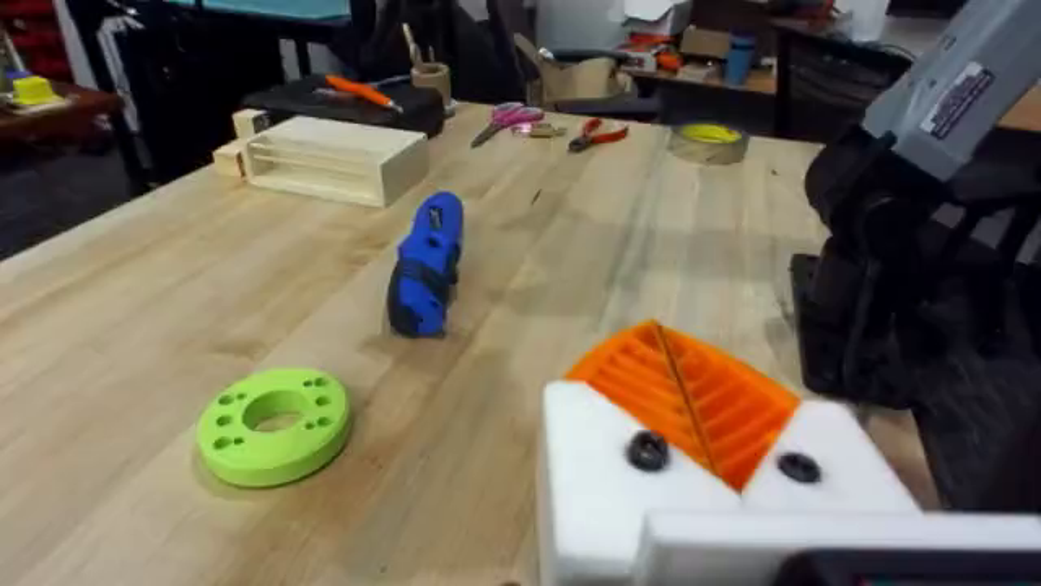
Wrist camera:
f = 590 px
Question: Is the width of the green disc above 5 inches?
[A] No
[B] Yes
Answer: [A] No

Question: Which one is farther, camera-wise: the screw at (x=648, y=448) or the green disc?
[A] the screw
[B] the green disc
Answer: [B] the green disc

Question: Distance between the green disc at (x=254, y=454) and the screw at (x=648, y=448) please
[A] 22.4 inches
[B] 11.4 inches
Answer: [B] 11.4 inches

